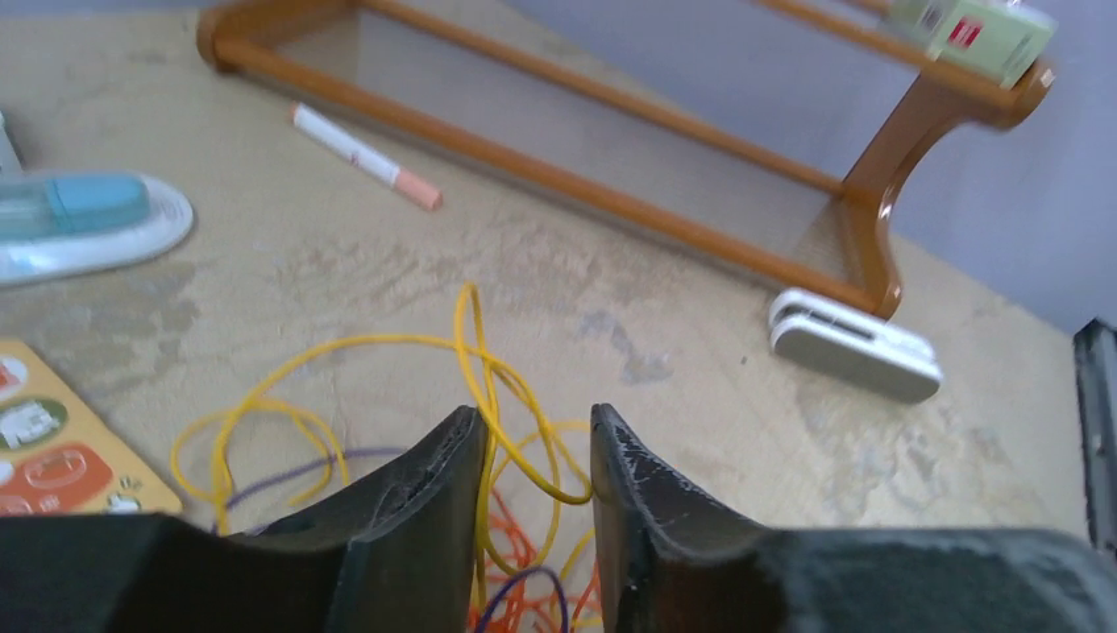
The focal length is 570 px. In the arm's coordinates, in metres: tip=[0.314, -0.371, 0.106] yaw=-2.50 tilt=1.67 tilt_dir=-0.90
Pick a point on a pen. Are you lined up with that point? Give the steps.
Pen: at (319, 128)
Spot straight below the gripper: (479, 572)
Error right in the picture ~ -0.138 m
Error up in the picture ~ 0.258 m
Picture right, in the arm's axes = (cos(yaw), sin(yaw)) = (cos(-2.50), sin(-2.50)) = (-0.801, -0.598)
Picture up, in the arm's axes = (-sin(yaw), cos(yaw)) = (0.598, -0.801)
Move = error right * picture right + error up * picture up = -0.138 * (-0.801, -0.598) + 0.258 * (0.598, -0.801) = (0.265, -0.124) m
Goal = tip + move = (0.314, -0.371) + (0.265, -0.124) = (0.579, -0.495) m
Distance to move = sqrt(0.265**2 + (-0.124)**2) = 0.293 m
Lined up (within 0.02 m)? 0.293 >= 0.02, so no
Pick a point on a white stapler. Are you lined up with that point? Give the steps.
White stapler: at (839, 342)
Spot straight below the gripper: (479, 572)
Error right in the picture ~ 0.192 m
Error up in the picture ~ 0.145 m
Picture right, in the arm's axes = (cos(yaw), sin(yaw)) = (cos(-2.50), sin(-2.50)) = (-0.801, -0.598)
Picture up, in the arm's axes = (-sin(yaw), cos(yaw)) = (0.598, -0.801)
Move = error right * picture right + error up * picture up = 0.192 * (-0.801, -0.598) + 0.145 * (0.598, -0.801) = (-0.067, -0.231) m
Goal = tip + move = (0.314, -0.371) + (-0.067, -0.231) = (0.247, -0.602) m
Distance to move = sqrt((-0.067)**2 + (-0.231)**2) = 0.241 m
Lined up (within 0.02 m)? 0.241 >= 0.02, so no
